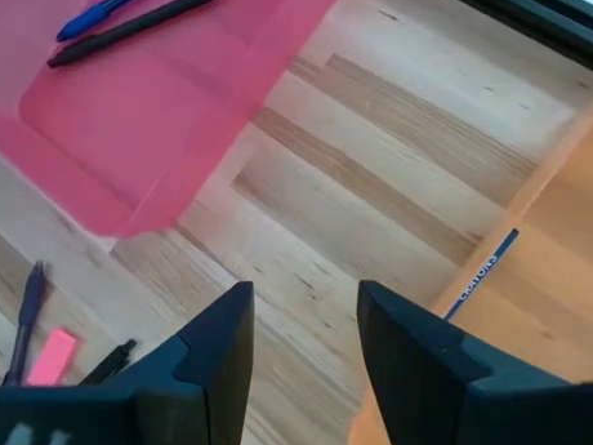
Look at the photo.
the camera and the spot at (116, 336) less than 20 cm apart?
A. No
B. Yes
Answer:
A
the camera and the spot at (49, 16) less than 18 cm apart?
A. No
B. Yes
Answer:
A
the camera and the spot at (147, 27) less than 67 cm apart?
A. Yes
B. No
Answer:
A
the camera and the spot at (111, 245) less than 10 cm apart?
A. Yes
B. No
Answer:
B
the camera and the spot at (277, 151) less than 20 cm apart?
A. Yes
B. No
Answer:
B
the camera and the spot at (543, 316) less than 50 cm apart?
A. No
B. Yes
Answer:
B
